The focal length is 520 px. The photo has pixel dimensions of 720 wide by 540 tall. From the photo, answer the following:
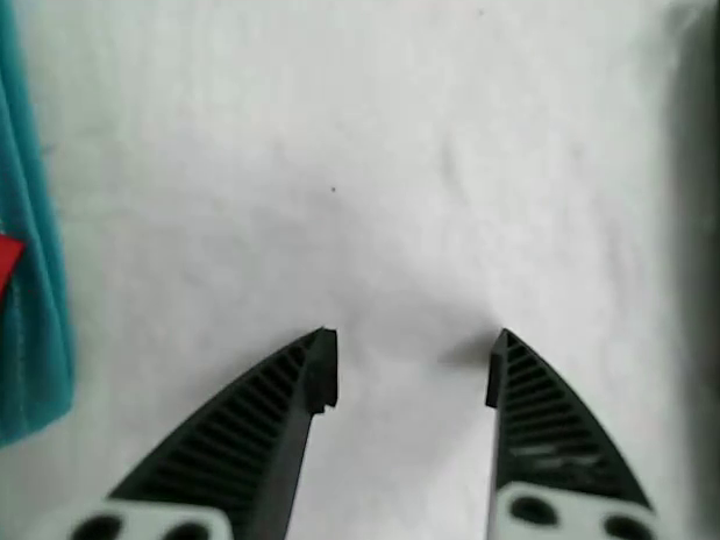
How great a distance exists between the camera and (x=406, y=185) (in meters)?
0.13

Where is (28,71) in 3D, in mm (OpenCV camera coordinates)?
(-82, -49, 131)

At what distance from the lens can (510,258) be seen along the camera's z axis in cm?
13.7

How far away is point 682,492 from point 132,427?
0.503 feet

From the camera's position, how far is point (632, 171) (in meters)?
0.14

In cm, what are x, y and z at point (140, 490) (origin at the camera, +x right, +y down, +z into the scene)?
(-3.5, 3.5, 8.5)

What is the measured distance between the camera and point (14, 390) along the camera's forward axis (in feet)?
0.46

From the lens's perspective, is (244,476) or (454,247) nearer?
(244,476)

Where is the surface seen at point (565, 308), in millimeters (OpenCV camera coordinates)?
(55, 10, 139)

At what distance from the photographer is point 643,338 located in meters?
0.14

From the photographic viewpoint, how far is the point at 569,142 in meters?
0.13

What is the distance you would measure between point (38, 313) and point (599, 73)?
0.15 meters

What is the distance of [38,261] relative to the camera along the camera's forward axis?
13.4cm

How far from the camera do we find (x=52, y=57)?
0.429 feet

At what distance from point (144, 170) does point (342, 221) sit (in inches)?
2.03

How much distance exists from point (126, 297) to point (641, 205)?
13.6cm

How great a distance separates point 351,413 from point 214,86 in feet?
0.30

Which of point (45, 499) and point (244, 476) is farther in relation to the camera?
point (45, 499)

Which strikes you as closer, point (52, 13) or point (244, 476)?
point (244, 476)

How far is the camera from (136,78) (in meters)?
0.13

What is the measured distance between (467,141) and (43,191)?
4.24 inches
